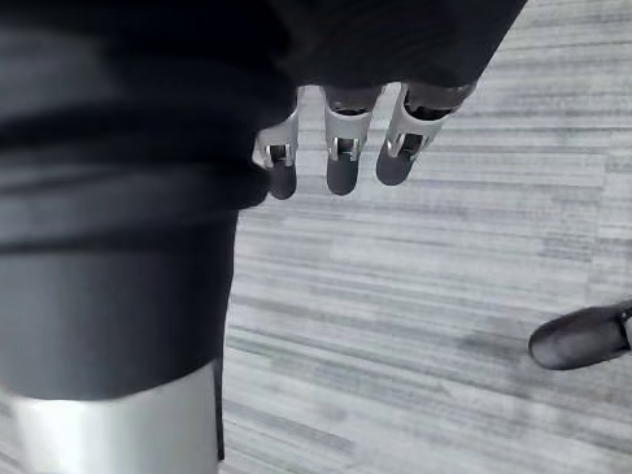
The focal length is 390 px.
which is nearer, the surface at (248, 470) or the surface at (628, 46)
surface at (628, 46)
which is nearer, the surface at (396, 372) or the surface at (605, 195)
surface at (605, 195)
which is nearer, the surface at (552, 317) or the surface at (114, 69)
surface at (114, 69)
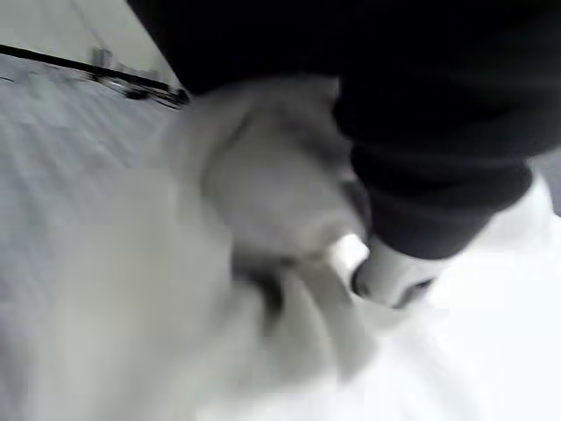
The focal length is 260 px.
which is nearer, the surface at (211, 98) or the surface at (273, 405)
surface at (211, 98)
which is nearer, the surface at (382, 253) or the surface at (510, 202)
surface at (510, 202)
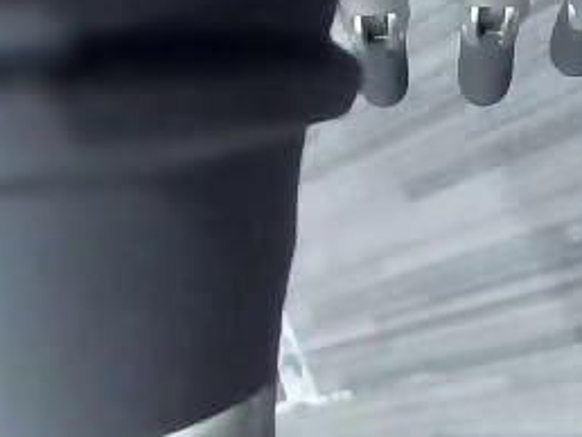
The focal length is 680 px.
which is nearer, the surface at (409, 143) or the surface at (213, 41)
surface at (213, 41)
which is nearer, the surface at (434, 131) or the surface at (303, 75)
surface at (303, 75)
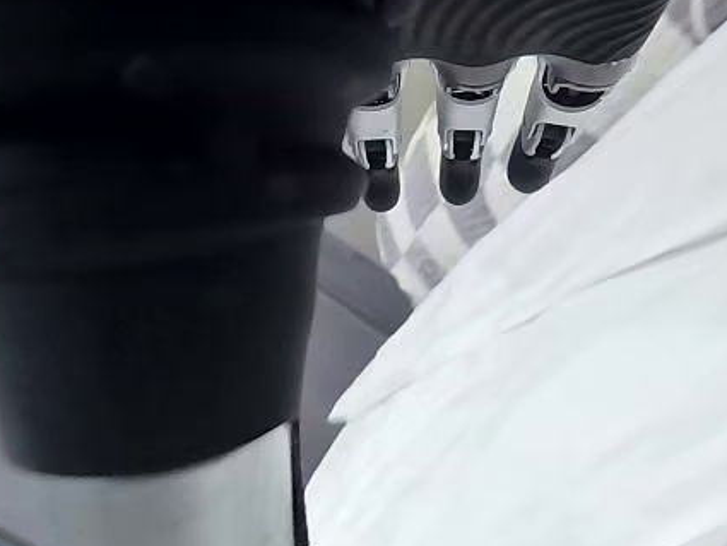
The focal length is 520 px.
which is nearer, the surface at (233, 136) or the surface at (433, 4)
surface at (233, 136)
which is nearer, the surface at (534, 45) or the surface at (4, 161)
surface at (4, 161)
